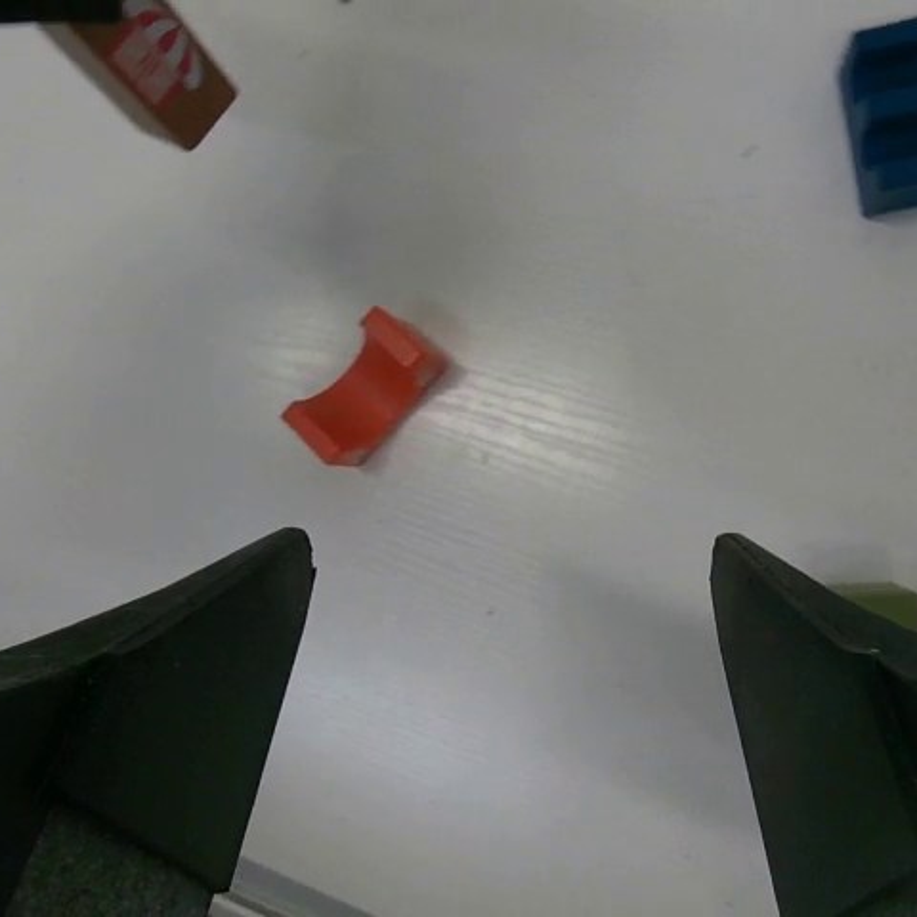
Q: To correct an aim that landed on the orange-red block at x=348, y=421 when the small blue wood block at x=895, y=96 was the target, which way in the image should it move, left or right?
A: right
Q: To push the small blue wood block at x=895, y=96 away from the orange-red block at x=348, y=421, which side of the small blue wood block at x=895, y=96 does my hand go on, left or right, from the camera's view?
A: left
